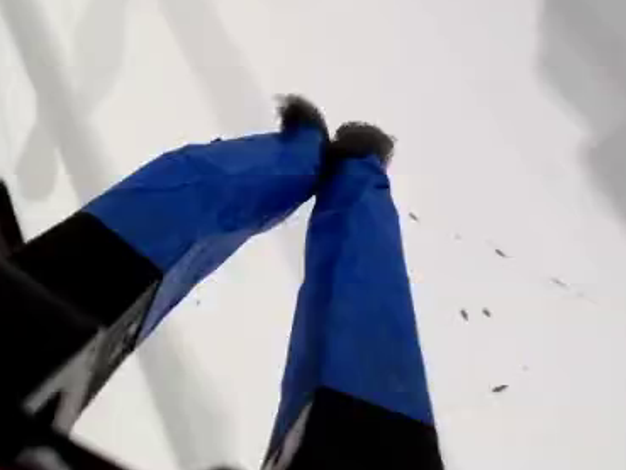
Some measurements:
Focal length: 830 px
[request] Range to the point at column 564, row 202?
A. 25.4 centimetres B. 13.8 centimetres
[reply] A
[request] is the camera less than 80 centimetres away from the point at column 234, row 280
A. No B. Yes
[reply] B
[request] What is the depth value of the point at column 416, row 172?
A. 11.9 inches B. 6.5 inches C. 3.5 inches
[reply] A
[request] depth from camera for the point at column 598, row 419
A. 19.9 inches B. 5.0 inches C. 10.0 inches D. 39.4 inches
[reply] C
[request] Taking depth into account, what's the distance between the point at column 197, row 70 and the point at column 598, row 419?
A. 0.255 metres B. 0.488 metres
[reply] A
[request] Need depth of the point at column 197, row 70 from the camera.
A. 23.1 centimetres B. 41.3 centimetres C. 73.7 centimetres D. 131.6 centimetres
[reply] B
